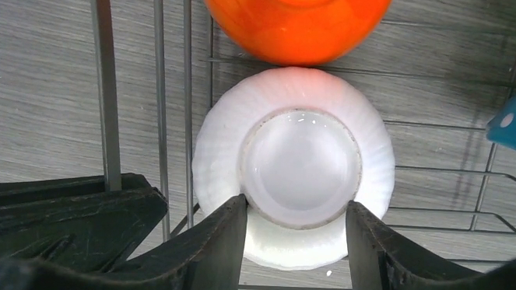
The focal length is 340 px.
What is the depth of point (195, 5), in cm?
21.1
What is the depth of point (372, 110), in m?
0.172
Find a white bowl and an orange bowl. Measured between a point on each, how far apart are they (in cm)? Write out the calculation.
White bowl: at (293, 142), depth ~ 14.4 cm
Orange bowl: at (298, 22), depth ~ 15.0 cm
Offset across the image ~ 5.4 cm
Depth offset = 15.0 - 14.4 = 0.6 cm
Distance = sqrt(offset across the image**2 + depth offset**2) = sqrt(5.4**2 + 0.6**2) = 5.4 cm
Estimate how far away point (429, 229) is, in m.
0.271
